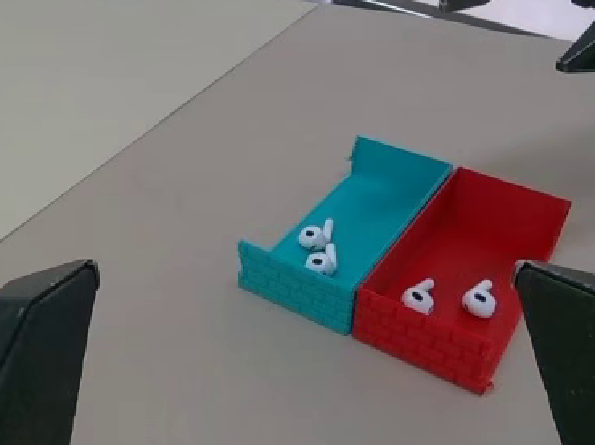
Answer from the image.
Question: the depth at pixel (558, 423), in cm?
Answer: 9.3 cm

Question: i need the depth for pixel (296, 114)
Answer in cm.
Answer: 52.8 cm

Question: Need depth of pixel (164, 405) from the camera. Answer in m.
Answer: 0.279 m

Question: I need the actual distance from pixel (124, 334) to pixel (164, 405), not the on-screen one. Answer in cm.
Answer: 5.1 cm

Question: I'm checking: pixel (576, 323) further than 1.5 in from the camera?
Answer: yep

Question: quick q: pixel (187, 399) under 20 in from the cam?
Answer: yep

